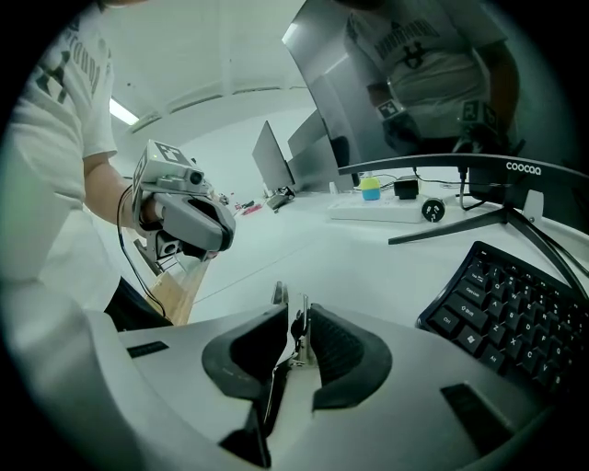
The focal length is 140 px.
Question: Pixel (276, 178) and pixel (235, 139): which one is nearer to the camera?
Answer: Pixel (276, 178)

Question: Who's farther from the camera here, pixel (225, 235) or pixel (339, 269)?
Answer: Pixel (339, 269)

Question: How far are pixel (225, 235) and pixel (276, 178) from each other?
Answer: Around 88.5 centimetres

